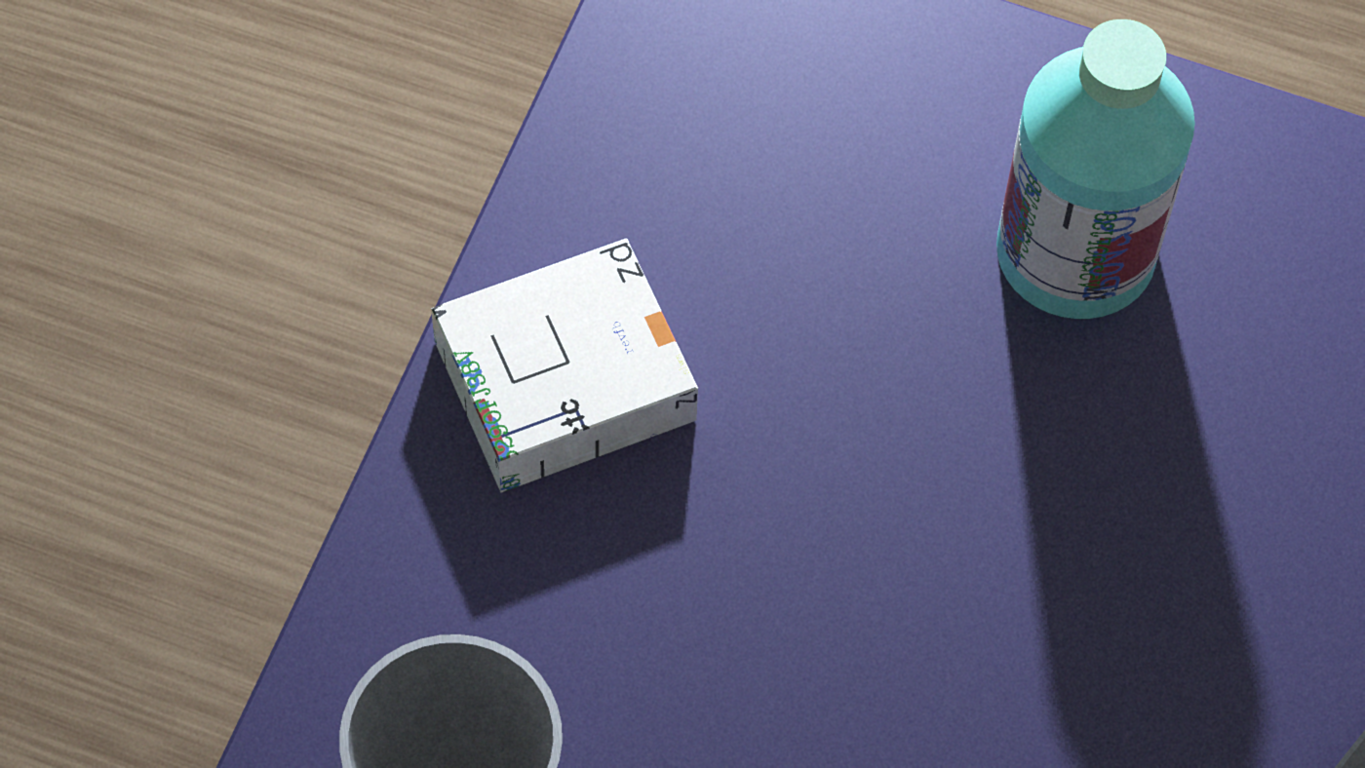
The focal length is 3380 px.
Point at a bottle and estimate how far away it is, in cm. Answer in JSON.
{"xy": [1095, 173], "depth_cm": 123.7}
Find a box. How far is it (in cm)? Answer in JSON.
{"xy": [565, 364], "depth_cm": 128.2}
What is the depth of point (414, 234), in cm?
204.7
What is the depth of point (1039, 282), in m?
1.312
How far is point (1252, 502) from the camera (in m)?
1.292
